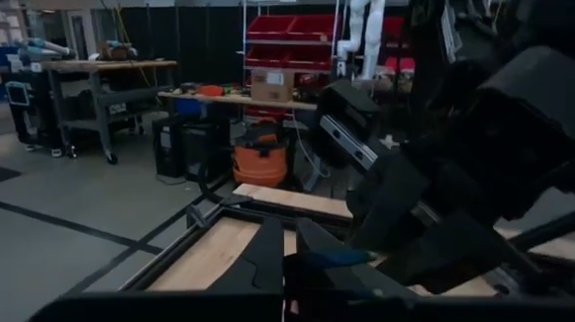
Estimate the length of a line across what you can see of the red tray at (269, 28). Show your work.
True size: about 50.3 cm
Edge pixels: (248, 28), (289, 28)
Size in pixels = 289 - 248 = 41 px
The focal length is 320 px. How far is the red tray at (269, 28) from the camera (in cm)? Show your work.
Distance from the camera = focal length * true size / size in pixels = 320 * 50.3 / 41 = 392.6 cm
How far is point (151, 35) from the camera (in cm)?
454.9
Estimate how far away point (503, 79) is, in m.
0.142
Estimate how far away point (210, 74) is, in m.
4.405
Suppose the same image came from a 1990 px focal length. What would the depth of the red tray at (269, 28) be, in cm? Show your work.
Distance from the camera = focal length * true size / size in pixels = 1990 * 50.3 / 41 = 2441.4 cm
